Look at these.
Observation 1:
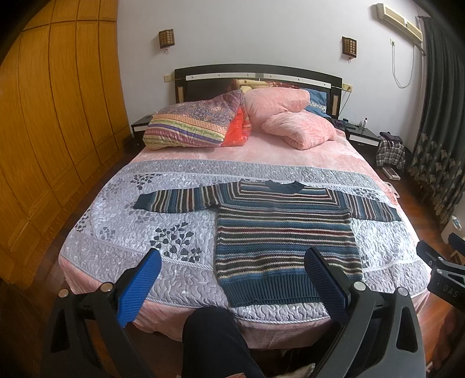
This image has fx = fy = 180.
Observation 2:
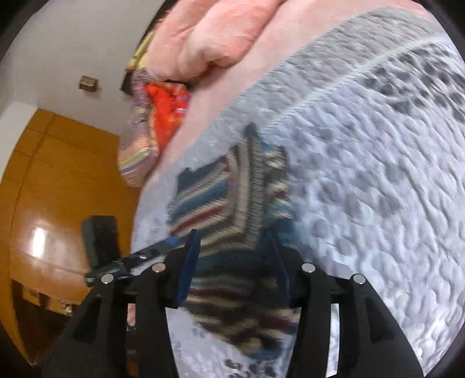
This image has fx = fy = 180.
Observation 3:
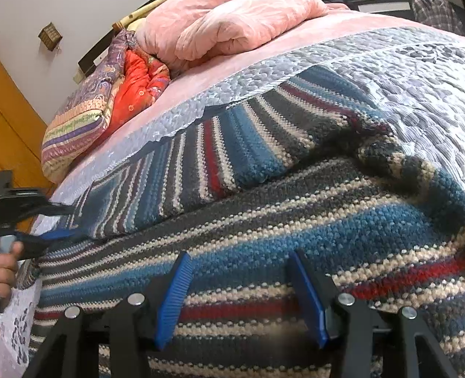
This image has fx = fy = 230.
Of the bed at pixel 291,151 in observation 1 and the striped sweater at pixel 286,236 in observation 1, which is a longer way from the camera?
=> The bed.
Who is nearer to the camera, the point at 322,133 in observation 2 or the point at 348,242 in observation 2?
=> The point at 348,242 in observation 2.
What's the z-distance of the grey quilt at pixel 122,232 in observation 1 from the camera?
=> 58.4 cm.
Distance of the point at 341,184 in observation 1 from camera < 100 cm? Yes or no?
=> Yes.
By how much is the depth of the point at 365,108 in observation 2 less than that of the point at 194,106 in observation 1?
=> 92.8 cm.
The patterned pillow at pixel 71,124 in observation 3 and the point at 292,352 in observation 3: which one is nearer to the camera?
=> The point at 292,352 in observation 3.
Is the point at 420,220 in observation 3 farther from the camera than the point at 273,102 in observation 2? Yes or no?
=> No.
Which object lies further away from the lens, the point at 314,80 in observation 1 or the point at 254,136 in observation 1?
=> The point at 314,80 in observation 1.
